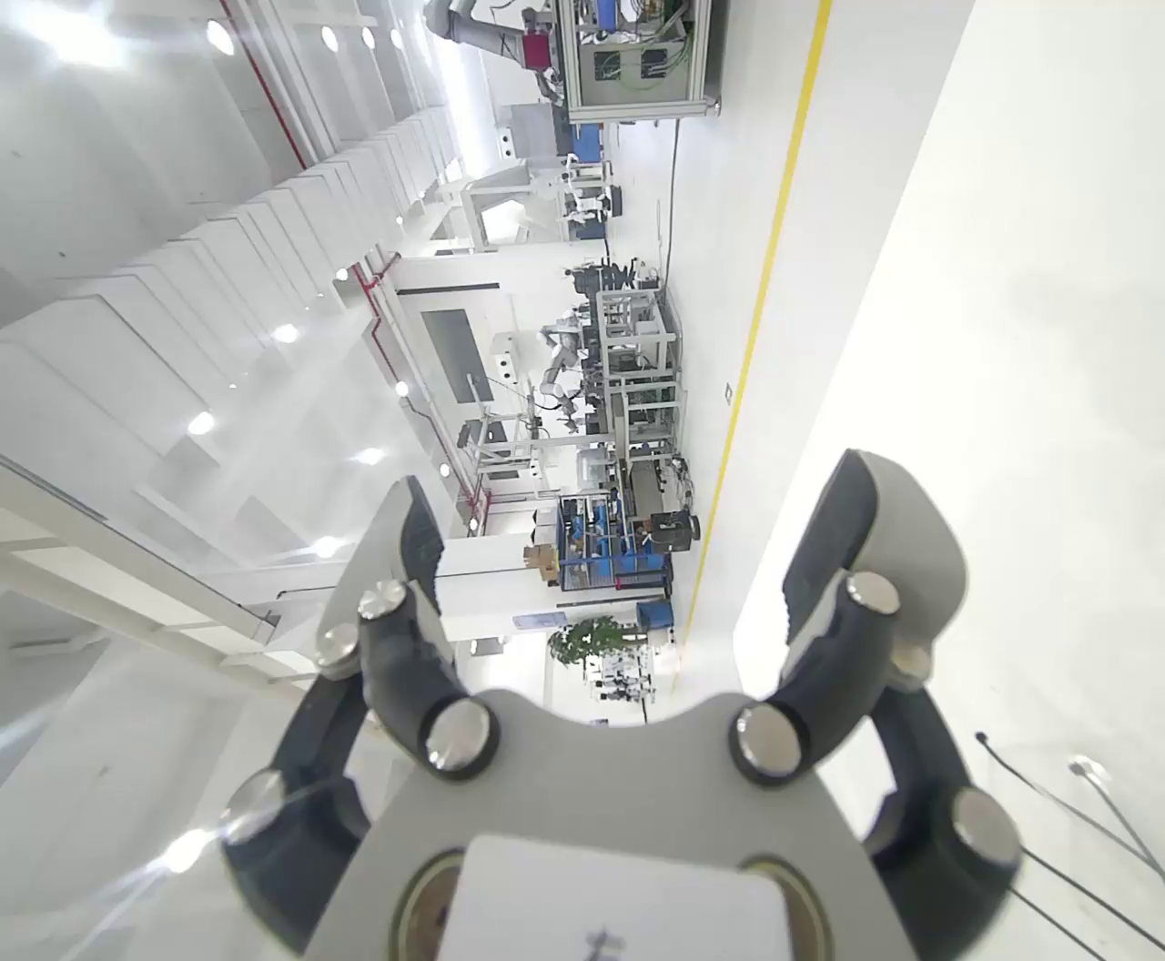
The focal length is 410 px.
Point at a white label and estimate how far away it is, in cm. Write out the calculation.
Position in the image: (618, 895)
Edge pixels: (453, 898), (784, 898)
Span in the image = 784 - 453 = 331 px
Real span ≈ 3.4 cm
Distance = focal length × real span / span in the image = 410 × 3.4 / 331 = 4.2 cm
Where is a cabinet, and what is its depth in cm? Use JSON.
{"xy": [637, 55], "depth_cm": 242.9}
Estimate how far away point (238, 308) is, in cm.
335.2
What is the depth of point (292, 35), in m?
4.08
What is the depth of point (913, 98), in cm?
109.8
